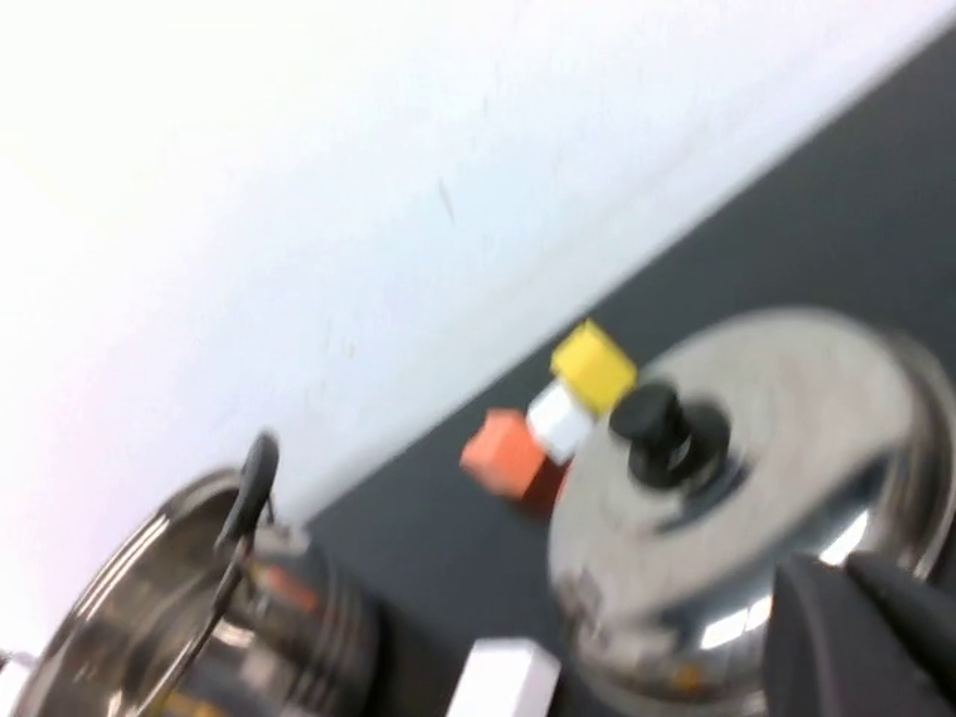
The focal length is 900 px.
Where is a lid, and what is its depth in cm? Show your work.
Position in the image: (749, 493)
Opposite edges: (569, 649), (929, 353)
Span in the image = √((929 - 569)² + (649 - 353)²) = 466 px
Physical span ≈ 22.2 cm
Distance from the camera = focal length × physical span / span in the image = 900 × 22.2 / 466 = 42.9 cm
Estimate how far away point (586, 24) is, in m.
0.587
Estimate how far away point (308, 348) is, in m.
0.728
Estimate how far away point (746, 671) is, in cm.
36.5
